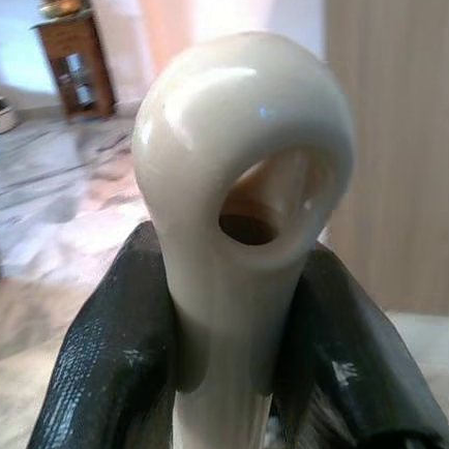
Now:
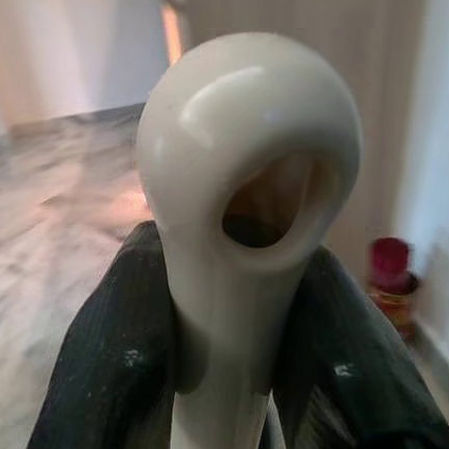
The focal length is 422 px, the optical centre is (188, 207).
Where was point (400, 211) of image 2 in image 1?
out of view
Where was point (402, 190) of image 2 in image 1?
out of view
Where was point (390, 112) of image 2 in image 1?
out of view
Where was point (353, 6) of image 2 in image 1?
out of view
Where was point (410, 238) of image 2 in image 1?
out of view
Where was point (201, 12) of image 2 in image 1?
out of view
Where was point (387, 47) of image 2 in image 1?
out of view
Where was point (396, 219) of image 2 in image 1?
out of view
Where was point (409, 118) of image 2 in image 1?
out of view
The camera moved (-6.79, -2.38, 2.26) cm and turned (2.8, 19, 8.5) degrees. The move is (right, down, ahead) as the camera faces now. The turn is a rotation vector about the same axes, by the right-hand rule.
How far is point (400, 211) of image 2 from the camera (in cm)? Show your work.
Same point in image 1: out of view, so can't triangulate
Depth by eye ≈ 101.4 cm
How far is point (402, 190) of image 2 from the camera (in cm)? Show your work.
Same point in image 1: out of view, so can't triangulate
Depth by eye ≈ 98.8 cm
